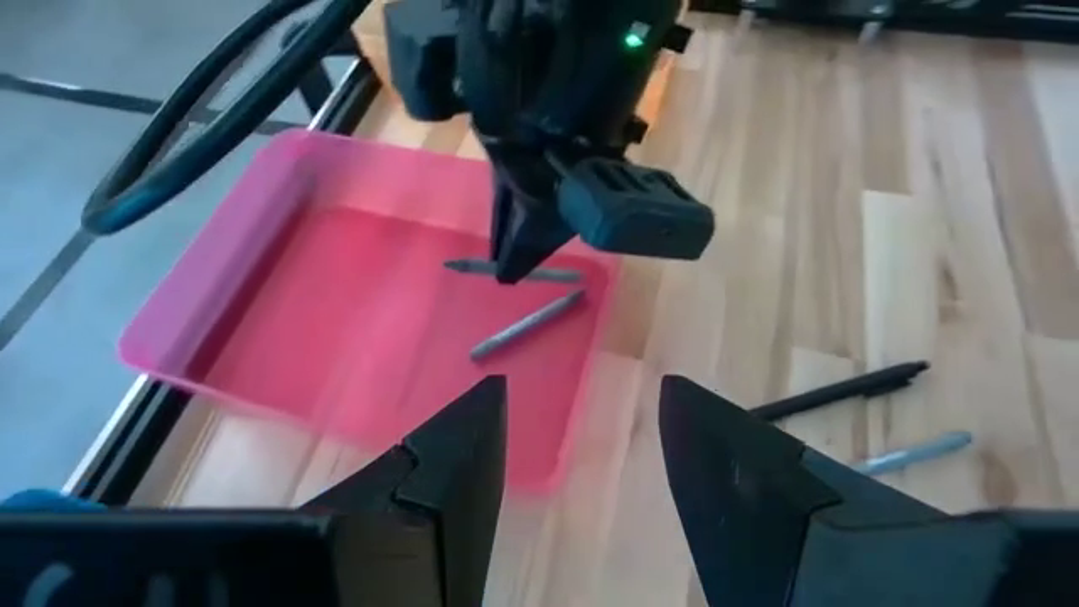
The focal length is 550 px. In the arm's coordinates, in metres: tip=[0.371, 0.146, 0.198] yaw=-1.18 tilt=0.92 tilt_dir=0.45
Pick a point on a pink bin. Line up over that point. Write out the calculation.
Pink bin: at (309, 319)
Spot straight below the gripper: (597, 561)
Offset right in the picture ≈ -0.188 m
Offset up in the picture ≈ 0.152 m
Picture right, in the arm's axes = (cos(yaw), sin(yaw)) = (cos(-1.18), sin(-1.18)) = (0.381, -0.925)
Picture up, in the arm's axes = (-sin(yaw), cos(yaw)) = (0.925, 0.381)
Move = offset right · picture right + offset up · picture up = -0.188 · (0.381, -0.925) + 0.152 · (0.925, 0.381) = (0.069, 0.232) m
Goal = tip + move = (0.371, 0.146) + (0.069, 0.232) = (0.440, 0.378) m
Distance to move = √(0.069² + 0.232²) = 0.242 m
Lined up to begin with (within 0.02 m)? 0.242 ≥ 0.02, so no
